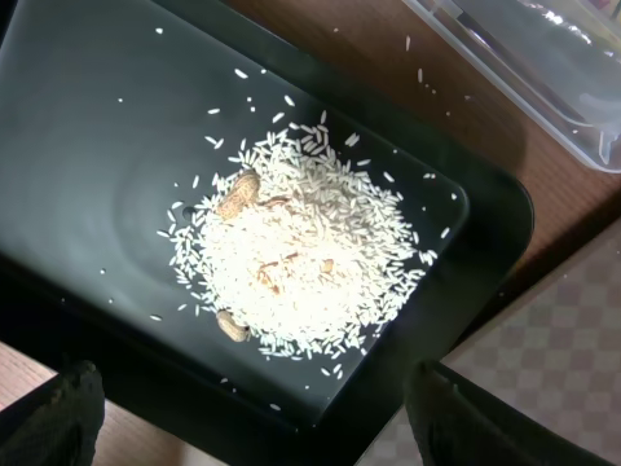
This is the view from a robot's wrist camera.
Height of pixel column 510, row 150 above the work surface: 0.000 m.
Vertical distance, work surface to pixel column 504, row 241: 0.030 m.
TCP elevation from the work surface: 0.134 m.
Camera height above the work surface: 0.218 m.
